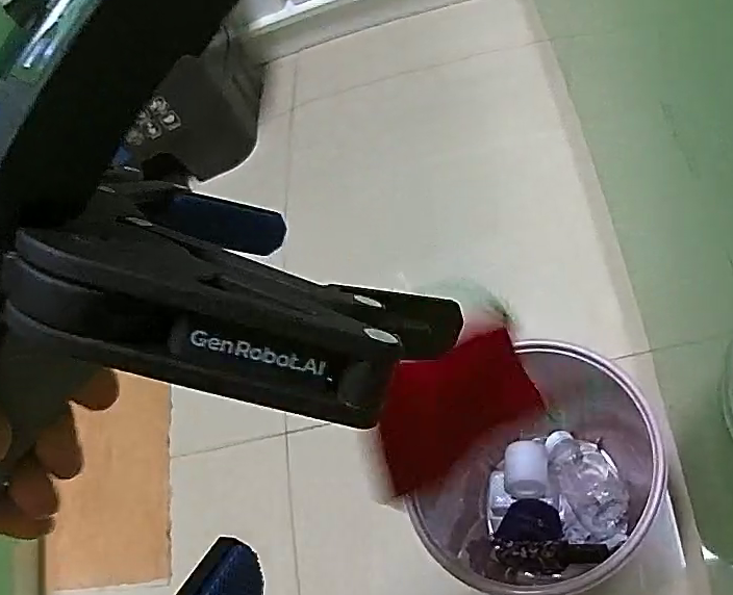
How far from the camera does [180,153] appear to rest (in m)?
1.051

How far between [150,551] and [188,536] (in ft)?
0.241

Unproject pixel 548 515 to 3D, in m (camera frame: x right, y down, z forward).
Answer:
(0.176, 0.217, 0.591)

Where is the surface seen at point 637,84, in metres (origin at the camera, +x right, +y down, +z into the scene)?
(0.172, -0.147, 0.383)

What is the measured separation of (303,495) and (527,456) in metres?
0.283

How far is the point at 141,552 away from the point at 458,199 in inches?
25.89

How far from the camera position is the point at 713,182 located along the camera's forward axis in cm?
27.2

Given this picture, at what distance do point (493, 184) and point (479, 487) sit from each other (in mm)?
429

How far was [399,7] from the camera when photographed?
1.128 m

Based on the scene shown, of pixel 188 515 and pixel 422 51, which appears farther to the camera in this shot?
pixel 422 51

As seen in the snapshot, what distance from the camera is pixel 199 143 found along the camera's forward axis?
1.041 metres

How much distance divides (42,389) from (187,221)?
0.105m

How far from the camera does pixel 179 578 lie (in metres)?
0.760

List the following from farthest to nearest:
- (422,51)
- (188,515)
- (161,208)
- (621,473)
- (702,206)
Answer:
(422,51)
(188,515)
(621,473)
(702,206)
(161,208)

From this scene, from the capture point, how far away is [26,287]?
10.8 cm

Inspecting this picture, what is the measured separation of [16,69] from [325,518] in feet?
2.216

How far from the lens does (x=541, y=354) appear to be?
50.8 cm

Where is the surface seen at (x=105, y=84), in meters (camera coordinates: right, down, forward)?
(-0.053, -0.042, 0.114)

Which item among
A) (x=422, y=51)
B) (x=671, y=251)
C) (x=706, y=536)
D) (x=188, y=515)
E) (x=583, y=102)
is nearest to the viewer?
(x=671, y=251)

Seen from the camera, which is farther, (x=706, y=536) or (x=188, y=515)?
(x=188, y=515)

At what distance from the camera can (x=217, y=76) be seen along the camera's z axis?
0.971 m

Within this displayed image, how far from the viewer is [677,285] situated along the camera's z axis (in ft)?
1.391

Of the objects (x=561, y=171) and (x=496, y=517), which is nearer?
(x=496, y=517)
